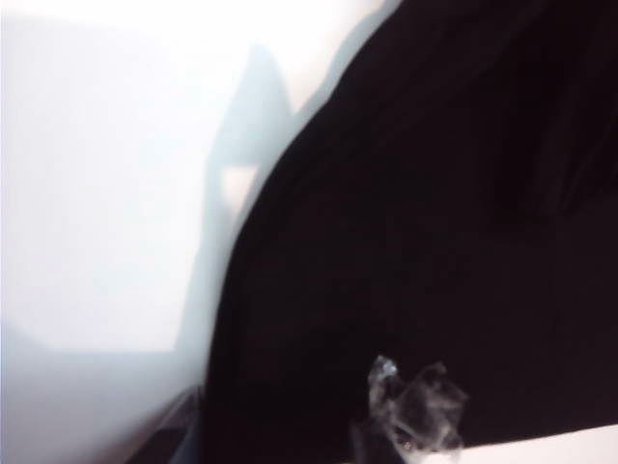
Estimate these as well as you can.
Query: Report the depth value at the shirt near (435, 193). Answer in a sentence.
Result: The distance from the camera to the shirt near (435, 193) is 126 millimetres.
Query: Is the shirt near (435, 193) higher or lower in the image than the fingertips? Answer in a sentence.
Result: In the image, the shirt near (435, 193) appears higher than the fingertips.
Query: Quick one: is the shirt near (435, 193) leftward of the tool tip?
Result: no
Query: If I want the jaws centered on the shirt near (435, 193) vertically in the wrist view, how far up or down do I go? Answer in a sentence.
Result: According to the wrist camera, the shirt near (435, 193) sits relative to the claw's center line at 28 millimetres up.
